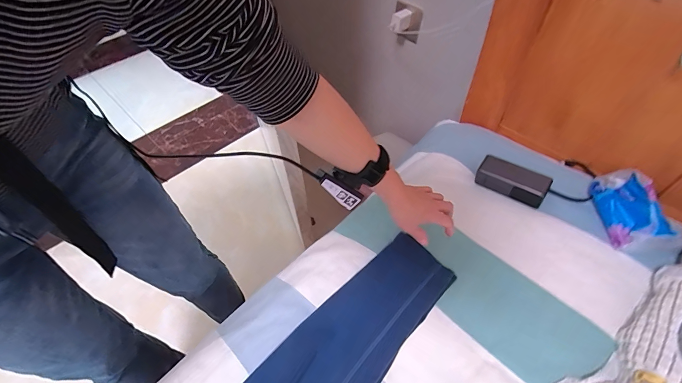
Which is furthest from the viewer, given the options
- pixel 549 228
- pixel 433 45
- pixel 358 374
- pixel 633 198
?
pixel 433 45

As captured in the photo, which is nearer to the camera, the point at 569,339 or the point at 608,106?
the point at 569,339

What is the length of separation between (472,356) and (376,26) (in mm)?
1076

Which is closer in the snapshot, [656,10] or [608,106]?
[656,10]

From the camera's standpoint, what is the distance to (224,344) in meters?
0.589

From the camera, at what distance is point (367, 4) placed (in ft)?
3.905

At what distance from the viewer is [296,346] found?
1.797 ft

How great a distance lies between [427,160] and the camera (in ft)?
2.585

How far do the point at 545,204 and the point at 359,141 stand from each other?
18.15 inches

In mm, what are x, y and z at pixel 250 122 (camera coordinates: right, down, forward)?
(-512, -387, 1879)

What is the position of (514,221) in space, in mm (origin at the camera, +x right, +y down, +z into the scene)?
(353, 61, 678)

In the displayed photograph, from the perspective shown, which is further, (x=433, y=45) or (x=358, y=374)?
(x=433, y=45)

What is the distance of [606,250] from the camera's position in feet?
1.926

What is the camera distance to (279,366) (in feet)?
1.725

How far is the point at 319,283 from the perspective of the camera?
62.7cm

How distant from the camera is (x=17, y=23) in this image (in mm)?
188

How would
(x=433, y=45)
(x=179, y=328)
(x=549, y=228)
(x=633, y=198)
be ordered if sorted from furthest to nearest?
(x=179, y=328) > (x=433, y=45) > (x=549, y=228) > (x=633, y=198)

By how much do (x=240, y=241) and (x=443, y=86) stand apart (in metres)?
0.995

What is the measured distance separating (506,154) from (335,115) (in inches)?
18.99

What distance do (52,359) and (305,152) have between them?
2.467ft

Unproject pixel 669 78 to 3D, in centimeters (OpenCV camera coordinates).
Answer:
(54.0, -18.6, 54.8)

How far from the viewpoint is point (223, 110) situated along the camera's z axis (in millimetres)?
1922

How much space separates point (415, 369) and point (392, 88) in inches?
40.30
